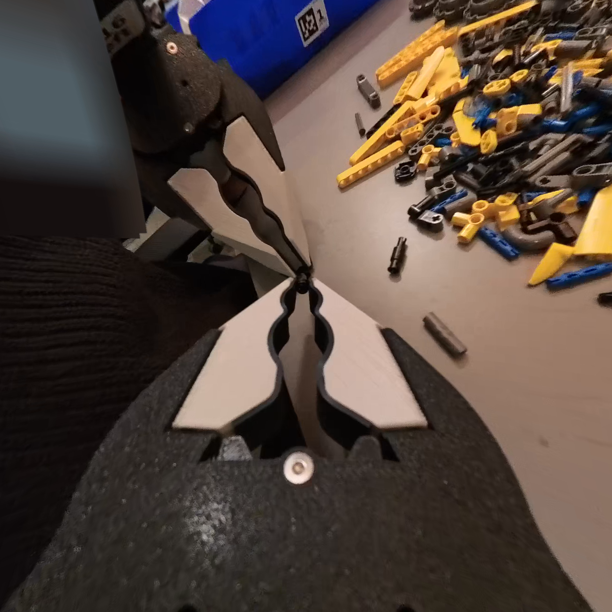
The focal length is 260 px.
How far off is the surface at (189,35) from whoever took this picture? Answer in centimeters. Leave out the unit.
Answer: 15.0
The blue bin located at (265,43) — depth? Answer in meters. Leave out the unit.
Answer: 0.309
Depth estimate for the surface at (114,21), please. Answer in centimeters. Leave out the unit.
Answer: 12.2
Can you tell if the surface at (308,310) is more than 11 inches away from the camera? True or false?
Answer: false
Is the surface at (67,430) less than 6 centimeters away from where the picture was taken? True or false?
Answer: false
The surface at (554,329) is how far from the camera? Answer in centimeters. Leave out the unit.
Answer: 11.4
